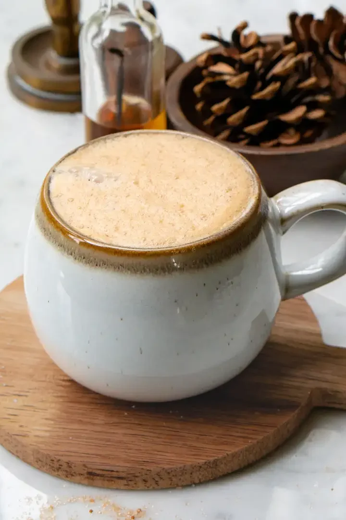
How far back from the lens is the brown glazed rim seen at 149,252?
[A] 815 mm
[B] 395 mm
[B] 395 mm
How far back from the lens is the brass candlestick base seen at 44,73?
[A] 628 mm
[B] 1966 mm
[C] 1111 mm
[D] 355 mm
[A] 628 mm
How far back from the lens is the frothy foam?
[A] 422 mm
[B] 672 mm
[A] 422 mm
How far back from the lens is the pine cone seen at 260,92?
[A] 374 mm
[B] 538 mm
[B] 538 mm
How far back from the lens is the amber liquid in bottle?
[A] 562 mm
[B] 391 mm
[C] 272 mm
[A] 562 mm
